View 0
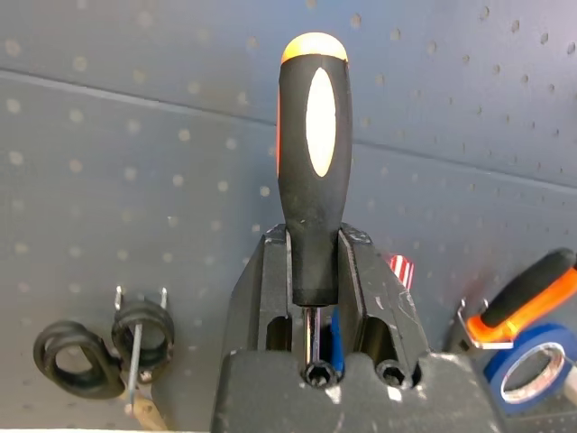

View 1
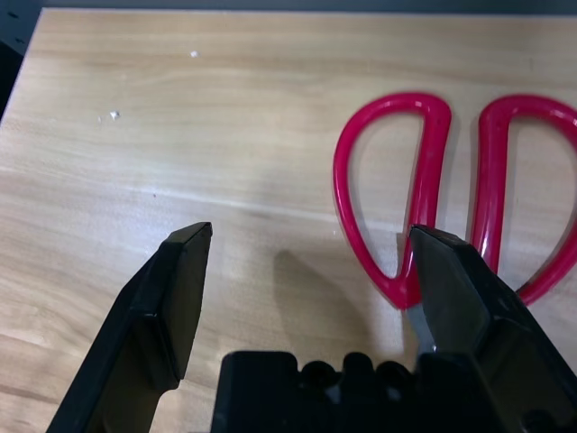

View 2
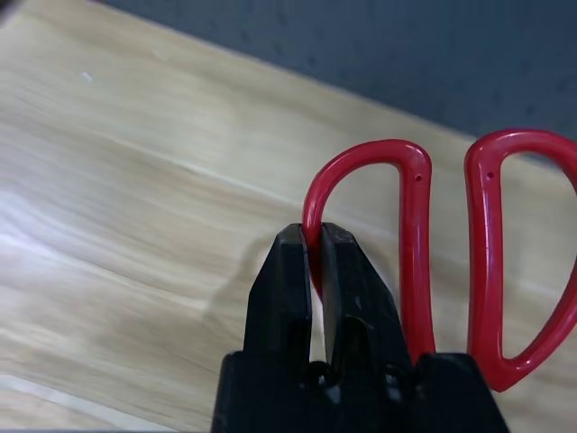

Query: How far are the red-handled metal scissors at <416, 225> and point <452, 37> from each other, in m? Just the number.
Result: 0.136
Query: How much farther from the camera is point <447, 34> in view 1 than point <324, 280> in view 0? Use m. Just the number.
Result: 0.032
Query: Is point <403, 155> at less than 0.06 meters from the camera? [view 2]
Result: Nope.
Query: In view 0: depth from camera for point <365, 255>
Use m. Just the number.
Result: 0.101
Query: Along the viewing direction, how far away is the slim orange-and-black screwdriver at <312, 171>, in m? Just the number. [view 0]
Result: 0.110
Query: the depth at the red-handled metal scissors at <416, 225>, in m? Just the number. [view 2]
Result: 0.118
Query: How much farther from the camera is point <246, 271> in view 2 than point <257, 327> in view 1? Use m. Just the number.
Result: 0.064
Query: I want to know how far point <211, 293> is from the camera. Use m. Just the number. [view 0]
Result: 0.231
